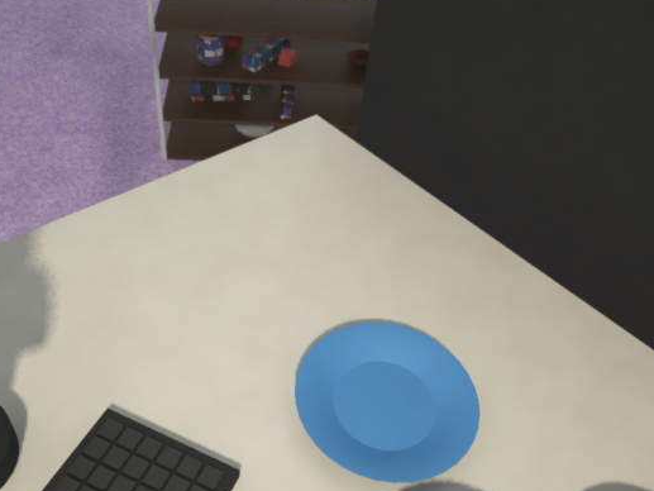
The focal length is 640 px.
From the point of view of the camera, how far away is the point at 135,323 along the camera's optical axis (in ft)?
2.087

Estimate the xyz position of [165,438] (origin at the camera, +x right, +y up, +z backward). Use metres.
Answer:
(-0.136, -0.162, -0.535)

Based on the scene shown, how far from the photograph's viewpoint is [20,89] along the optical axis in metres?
2.293

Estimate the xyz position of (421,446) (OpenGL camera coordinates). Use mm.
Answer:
(83, -175, -563)

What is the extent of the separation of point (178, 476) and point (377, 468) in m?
0.162

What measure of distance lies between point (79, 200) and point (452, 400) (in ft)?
5.178

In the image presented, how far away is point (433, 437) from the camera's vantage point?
1.870 feet

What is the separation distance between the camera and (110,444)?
1.716ft

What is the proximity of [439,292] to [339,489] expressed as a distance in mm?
256

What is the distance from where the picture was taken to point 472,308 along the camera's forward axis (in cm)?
69.6

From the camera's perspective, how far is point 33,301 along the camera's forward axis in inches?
25.31

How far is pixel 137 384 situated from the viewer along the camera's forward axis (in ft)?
1.923

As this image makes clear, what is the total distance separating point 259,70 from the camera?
76.57 inches

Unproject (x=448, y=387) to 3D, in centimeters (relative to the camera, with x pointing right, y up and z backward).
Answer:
(11.4, -13.3, -60.4)

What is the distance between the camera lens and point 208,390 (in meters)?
0.589
